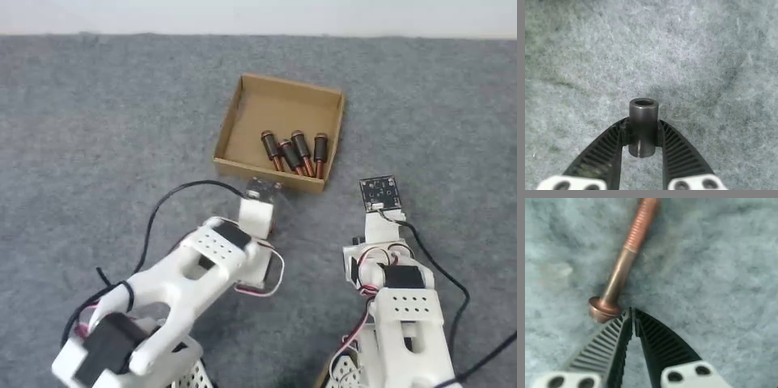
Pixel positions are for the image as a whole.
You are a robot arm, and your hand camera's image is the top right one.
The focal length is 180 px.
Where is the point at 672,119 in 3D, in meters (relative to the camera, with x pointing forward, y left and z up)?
(0.144, -0.018, -0.021)

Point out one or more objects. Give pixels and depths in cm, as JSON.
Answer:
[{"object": "dark sleeve", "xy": [643, 126], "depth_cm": 11.6}]

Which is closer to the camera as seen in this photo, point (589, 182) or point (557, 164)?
point (589, 182)

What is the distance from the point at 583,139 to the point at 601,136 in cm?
4.8

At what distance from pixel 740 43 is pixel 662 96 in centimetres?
7.6

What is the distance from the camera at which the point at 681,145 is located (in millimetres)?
101

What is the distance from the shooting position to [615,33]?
14.4 centimetres

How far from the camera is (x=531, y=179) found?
143mm

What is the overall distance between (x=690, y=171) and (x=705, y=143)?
68 mm

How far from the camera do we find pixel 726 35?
0.14 metres

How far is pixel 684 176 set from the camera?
0.259 feet

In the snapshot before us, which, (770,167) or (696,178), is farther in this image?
(770,167)

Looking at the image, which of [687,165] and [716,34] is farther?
[716,34]

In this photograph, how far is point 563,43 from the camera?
14.3cm

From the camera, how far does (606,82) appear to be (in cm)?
14.4

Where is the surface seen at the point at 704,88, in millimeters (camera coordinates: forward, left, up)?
(145, -44, 5)

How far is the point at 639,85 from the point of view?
14.4cm

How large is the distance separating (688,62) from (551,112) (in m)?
0.12
